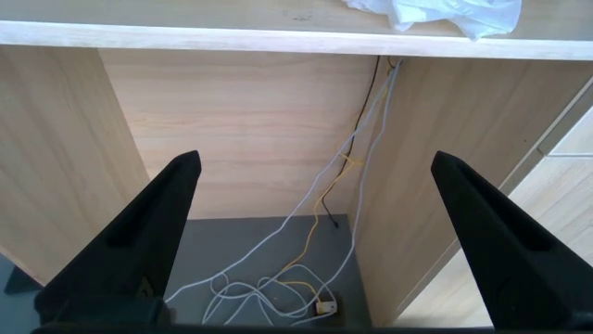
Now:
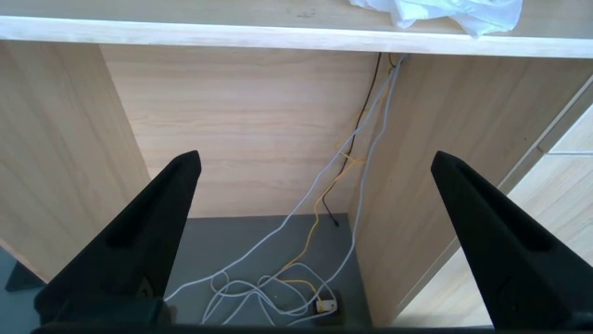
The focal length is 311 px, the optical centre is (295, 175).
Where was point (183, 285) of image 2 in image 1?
[183, 287]
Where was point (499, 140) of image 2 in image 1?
[499, 142]
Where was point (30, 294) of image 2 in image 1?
[28, 296]
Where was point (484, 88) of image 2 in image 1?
[483, 89]
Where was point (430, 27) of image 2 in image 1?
[428, 30]
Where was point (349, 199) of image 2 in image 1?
[349, 200]
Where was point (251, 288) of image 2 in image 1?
[251, 289]
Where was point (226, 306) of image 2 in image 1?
[226, 308]
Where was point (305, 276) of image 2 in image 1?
[305, 278]
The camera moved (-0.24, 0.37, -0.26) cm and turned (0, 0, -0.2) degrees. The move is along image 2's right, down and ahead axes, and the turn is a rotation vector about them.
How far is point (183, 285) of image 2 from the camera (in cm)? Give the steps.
Match in image 1: (183, 287)
Lens distortion: small
With the camera's turn undone = (183, 287) rotated by (0, 0, 0.2) degrees = (183, 287)
Shift in y = 287 - 285 = 2 px, too small to triangulate
Depth ≈ 104.2 cm
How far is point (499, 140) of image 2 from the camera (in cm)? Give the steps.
Match in image 1: (499, 142)
Lens distortion: small
With the camera's turn undone = (499, 142) rotated by (0, 0, 0.2) degrees = (499, 143)
Shift in y = 143 - 140 = 3 px, too small to triangulate
Depth ≈ 47.8 cm
